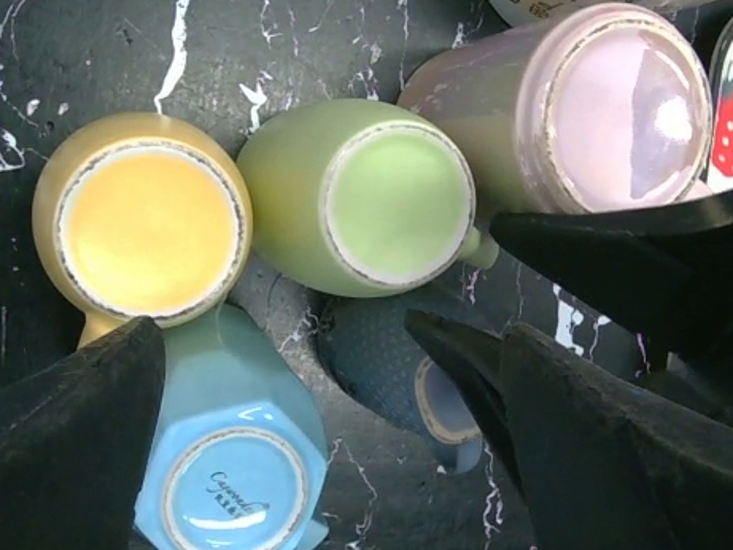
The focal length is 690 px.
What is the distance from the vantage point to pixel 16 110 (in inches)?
10.83

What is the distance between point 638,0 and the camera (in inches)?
10.75

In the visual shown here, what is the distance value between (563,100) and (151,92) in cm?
17.2

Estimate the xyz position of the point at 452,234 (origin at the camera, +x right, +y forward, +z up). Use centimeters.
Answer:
(3.0, 23.9, 1.4)

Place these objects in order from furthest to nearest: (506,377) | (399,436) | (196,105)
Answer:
(399,436) → (196,105) → (506,377)

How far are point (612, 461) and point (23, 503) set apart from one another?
2.99 inches

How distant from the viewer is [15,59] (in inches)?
10.70

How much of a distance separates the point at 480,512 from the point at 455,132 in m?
0.225

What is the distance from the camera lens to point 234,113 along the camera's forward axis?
0.306 meters

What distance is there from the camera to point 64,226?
0.640 feet

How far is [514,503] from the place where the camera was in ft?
1.294

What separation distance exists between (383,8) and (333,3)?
0.025 m

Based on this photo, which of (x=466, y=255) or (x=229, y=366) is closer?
(x=229, y=366)

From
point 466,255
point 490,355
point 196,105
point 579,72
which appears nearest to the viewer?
point 490,355

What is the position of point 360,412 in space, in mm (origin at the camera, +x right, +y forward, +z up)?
(-3, 352, -70)

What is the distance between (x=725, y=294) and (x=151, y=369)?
158 millimetres

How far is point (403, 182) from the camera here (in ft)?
0.757

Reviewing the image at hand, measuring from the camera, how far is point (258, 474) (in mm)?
221

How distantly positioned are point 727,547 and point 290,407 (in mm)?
173

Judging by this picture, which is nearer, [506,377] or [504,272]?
[506,377]

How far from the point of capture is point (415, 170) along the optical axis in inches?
9.12

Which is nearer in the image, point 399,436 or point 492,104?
point 492,104

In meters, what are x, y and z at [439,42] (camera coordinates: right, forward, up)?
(0.036, 0.335, 0.114)
